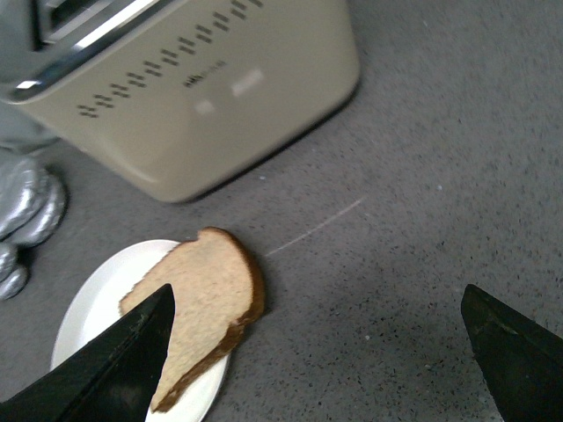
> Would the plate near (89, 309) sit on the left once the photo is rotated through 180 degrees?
no
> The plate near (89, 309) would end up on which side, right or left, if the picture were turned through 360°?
left
